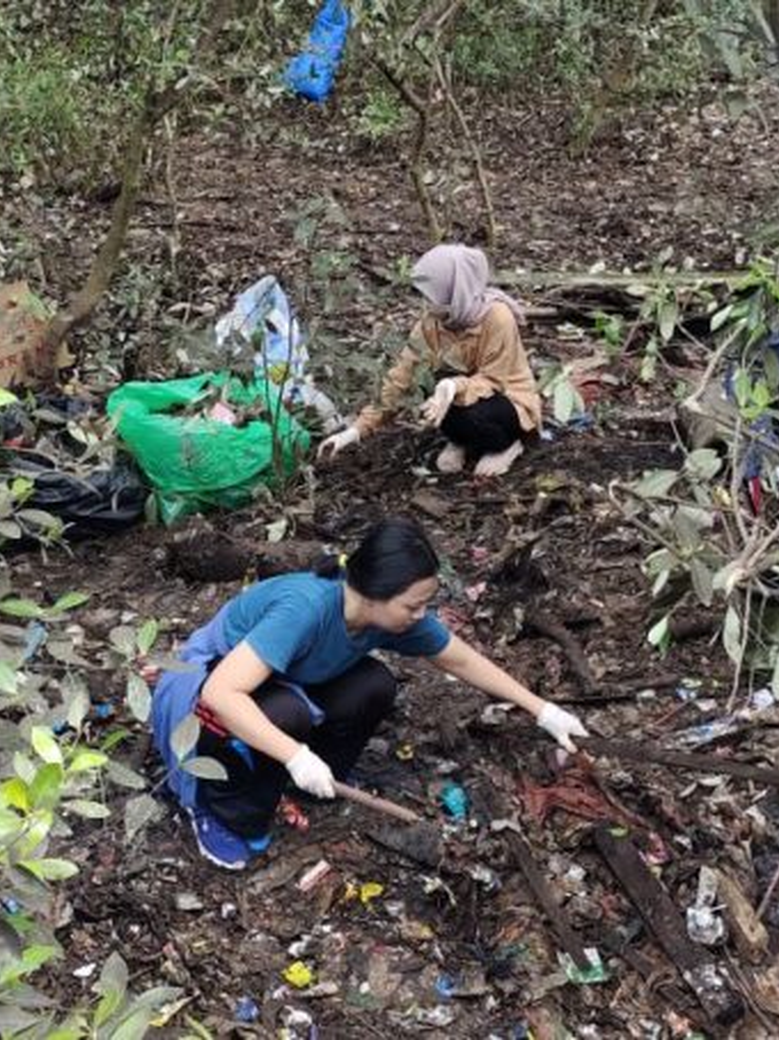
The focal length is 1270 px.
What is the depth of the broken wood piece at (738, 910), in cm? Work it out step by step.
Edges: (718, 868), (759, 962)
True size ≈ 21.7 cm
Apparent size = √((759 − 718)² + (962 − 868)²) = 103 px
Depth = focal length × true size ÷ apparent size = 1270 × 21.7 ÷ 103 = 267.6 cm
